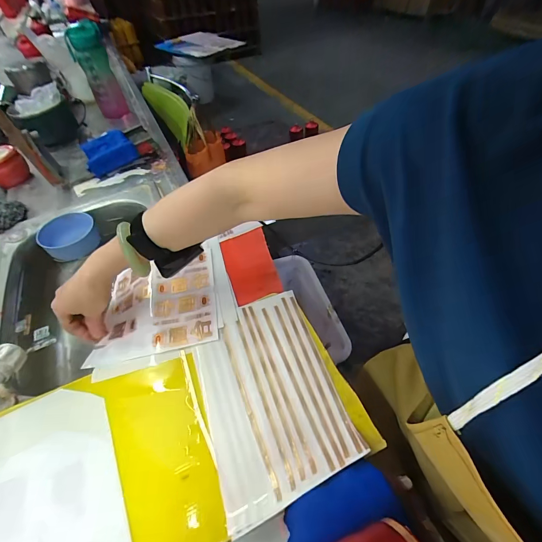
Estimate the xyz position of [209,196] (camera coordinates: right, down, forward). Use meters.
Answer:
(-0.068, -0.082, 0.330)

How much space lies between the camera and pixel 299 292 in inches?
43.73

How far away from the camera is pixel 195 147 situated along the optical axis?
1.011m

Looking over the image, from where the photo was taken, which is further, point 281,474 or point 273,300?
point 273,300

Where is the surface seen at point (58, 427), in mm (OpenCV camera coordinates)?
(-258, 190, 363)

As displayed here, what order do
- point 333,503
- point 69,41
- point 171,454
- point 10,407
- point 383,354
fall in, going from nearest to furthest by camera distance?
1. point 333,503
2. point 171,454
3. point 10,407
4. point 383,354
5. point 69,41

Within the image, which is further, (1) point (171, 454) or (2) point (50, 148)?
(2) point (50, 148)

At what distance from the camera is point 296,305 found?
45.1 cm

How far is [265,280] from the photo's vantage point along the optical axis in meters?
0.498

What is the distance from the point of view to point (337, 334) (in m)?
0.966

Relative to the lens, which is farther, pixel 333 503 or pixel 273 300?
pixel 273 300

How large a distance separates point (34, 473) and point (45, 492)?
0.027 m

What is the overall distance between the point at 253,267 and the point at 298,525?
0.344m

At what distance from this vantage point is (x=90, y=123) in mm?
1155

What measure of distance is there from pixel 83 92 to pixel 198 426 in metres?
1.372

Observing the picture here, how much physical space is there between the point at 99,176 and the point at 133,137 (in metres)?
0.169

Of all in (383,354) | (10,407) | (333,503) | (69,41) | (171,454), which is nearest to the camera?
(333,503)

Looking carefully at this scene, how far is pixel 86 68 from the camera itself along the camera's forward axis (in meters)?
0.947

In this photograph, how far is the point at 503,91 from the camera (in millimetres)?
163

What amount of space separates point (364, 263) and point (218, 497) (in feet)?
3.599

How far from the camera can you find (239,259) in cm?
51.8

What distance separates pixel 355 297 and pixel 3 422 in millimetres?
1095

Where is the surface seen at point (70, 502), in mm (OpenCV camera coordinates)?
(-213, 245, 318)
